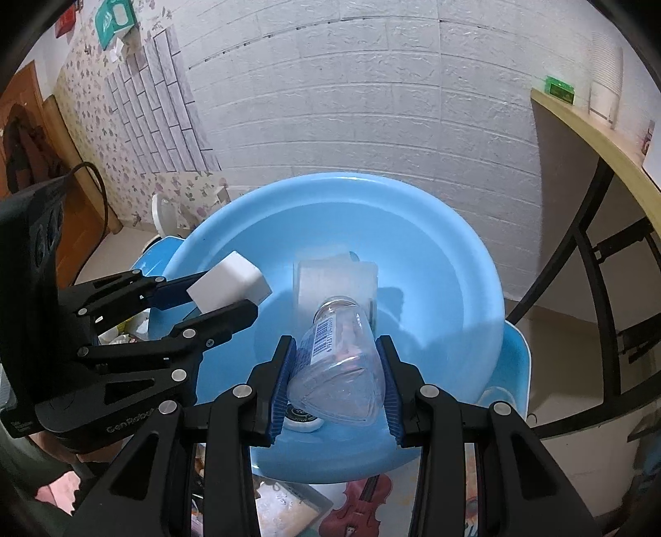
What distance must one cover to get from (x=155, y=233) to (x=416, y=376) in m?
1.816

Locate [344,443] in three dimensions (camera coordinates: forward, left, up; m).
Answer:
(0.105, -0.006, -0.080)

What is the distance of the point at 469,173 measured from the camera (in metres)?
0.489

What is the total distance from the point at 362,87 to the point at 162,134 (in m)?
0.801

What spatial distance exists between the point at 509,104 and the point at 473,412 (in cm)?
56.0

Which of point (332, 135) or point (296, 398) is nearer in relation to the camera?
point (296, 398)

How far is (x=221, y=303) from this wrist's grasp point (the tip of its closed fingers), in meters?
0.069

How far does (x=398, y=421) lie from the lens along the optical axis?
71 millimetres

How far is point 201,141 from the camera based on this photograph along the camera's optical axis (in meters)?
0.693

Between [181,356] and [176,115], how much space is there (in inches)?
36.48

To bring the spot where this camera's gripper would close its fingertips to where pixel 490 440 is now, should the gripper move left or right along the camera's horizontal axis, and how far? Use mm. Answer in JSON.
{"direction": "right", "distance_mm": 46}

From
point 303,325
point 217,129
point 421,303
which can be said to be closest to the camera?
point 303,325

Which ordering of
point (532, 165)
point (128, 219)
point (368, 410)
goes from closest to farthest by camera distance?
1. point (368, 410)
2. point (532, 165)
3. point (128, 219)

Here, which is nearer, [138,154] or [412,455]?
[412,455]

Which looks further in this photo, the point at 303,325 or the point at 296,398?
the point at 303,325

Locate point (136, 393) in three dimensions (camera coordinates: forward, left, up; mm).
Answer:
(74, 81, -47)

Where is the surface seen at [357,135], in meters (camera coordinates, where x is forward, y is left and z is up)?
(0.530, -0.060, 0.341)

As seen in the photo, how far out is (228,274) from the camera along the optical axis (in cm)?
15.0

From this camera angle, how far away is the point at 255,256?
0.834 ft

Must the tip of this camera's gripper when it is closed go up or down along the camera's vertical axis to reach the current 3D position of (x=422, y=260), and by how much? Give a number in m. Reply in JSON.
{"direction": "up", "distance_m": 0.054}

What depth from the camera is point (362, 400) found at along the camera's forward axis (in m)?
0.091

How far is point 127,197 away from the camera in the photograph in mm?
1220

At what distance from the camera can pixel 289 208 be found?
25.3 cm

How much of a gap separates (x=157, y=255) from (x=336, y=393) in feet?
1.349

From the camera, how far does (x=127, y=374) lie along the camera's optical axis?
76 millimetres

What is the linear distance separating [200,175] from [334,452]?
40.12 inches

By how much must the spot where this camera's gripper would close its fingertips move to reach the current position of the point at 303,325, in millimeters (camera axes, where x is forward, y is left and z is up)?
(43, 21, 5)
